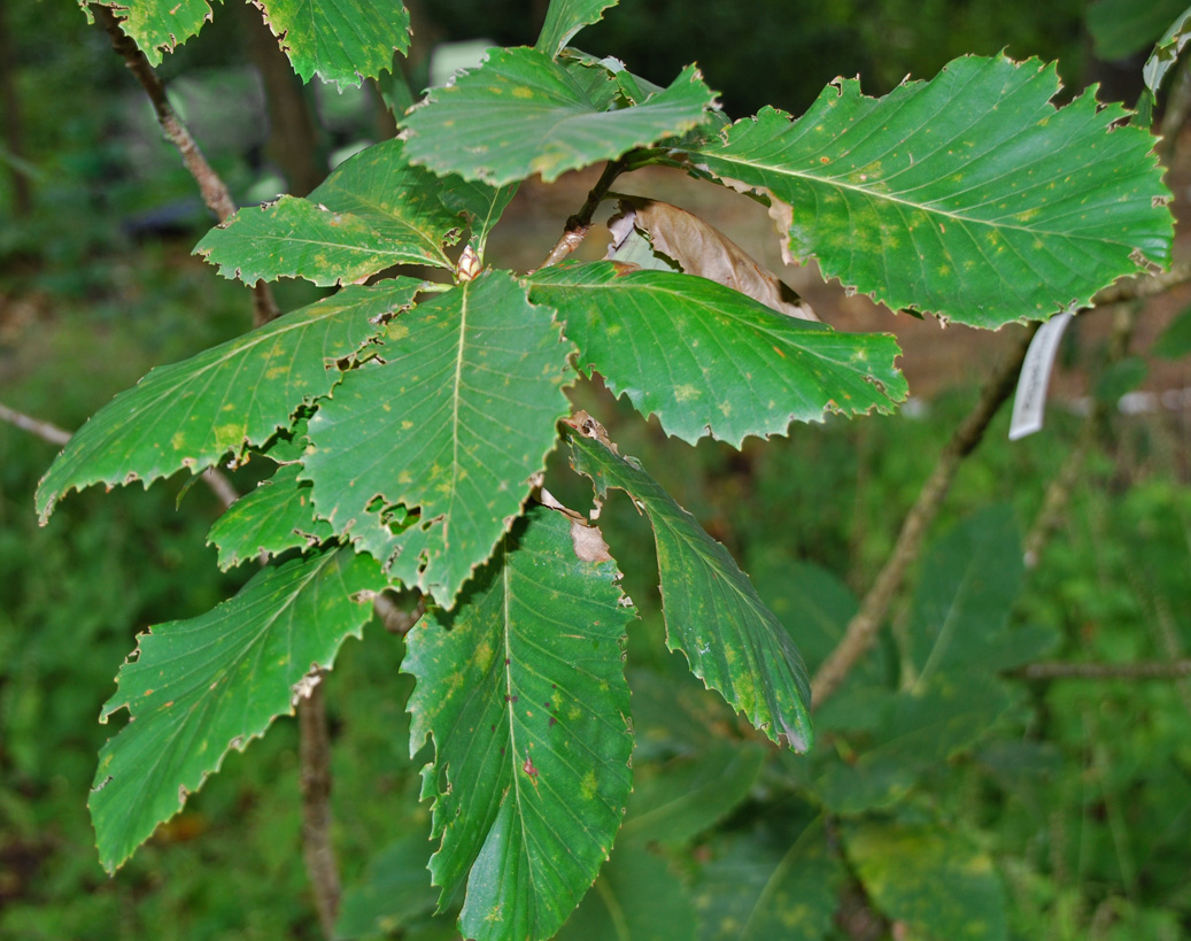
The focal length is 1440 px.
the green leaf at [957, 190] grasp width ... 2.7 inches.
the white plant tag measured width ... 0.4 inches.
the green leaf at [957, 190] actual length ... 5.0 inches.
the green leaf at [957, 190] to the white plant tag at [1036, 378] dist ... 7.2 inches.
sensor-to-green leaf at [957, 190] distance ... 15.1 inches.
nearer to lens (the white plant tag / the brown dry leaf curled) ... The brown dry leaf curled.
